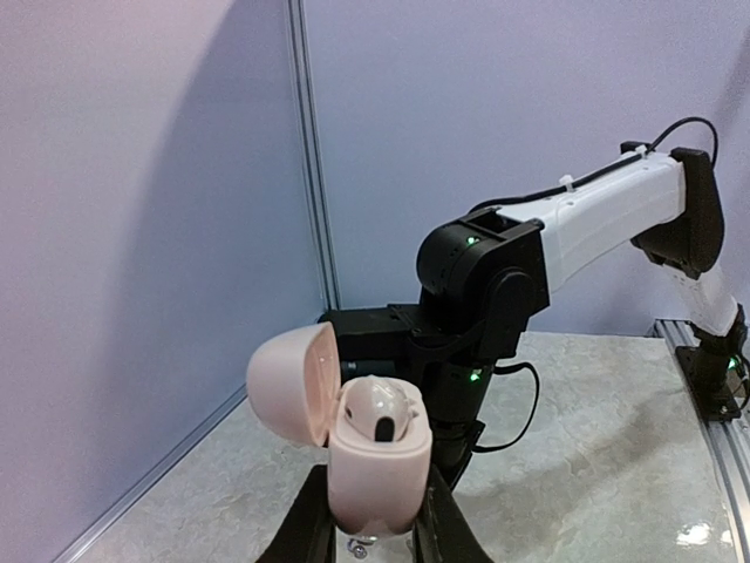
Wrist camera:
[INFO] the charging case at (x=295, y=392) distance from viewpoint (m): 0.071
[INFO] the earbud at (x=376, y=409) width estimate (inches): 0.5
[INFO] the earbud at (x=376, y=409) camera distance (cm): 7.2
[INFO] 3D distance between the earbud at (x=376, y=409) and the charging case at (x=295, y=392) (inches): 0.6
